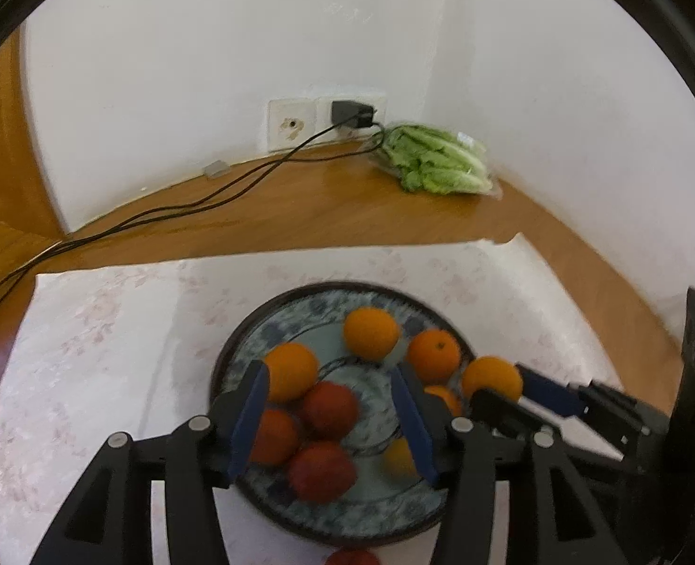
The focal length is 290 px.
Query: Depth to the point at (153, 334), please.
Result: 17.9 cm
Query: Roughly how far is the point at (153, 334) from the point at (320, 287) in the actual scene?
Result: 13.3 cm
Query: Tell me the distance from the viewpoint to the point at (186, 431).
Result: 6.5 cm
Query: Camera-to-point at (320, 287) range?
Result: 21.1 cm
Query: How far into the scene is the point at (484, 256), counting from the camera?
Result: 30.5 cm
